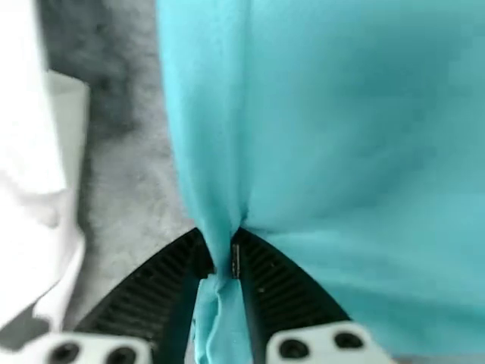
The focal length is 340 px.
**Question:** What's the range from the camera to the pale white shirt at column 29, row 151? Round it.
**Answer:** around 8 cm

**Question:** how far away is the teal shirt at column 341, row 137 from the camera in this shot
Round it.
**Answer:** around 10 cm

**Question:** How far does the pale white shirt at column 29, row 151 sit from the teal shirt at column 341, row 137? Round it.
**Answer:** around 8 cm

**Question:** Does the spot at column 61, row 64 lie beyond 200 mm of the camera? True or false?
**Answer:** false

